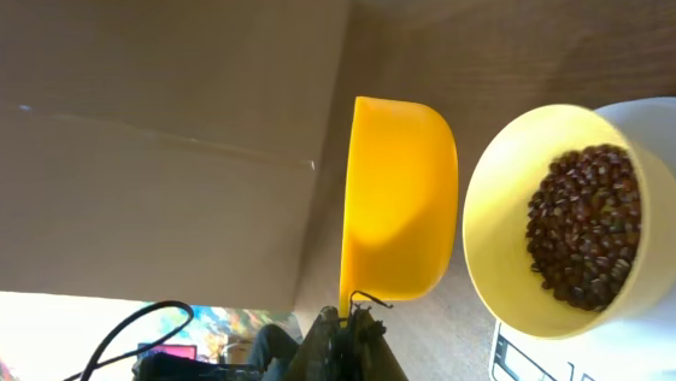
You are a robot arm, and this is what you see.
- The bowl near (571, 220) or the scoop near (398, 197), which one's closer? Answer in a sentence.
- The scoop is in front.
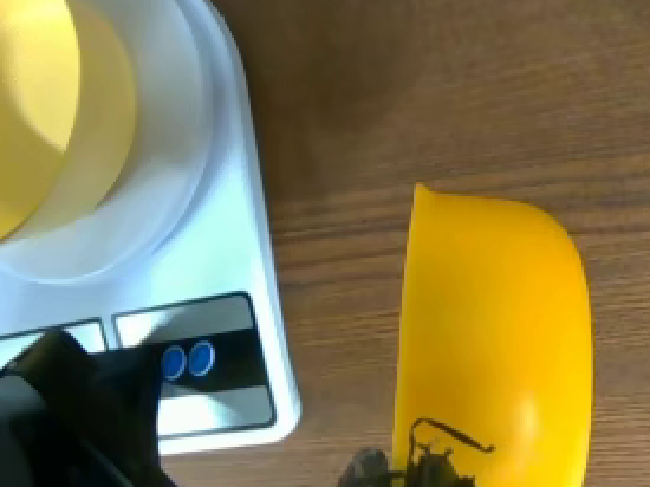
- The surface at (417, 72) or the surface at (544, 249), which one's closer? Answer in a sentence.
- The surface at (544, 249) is in front.
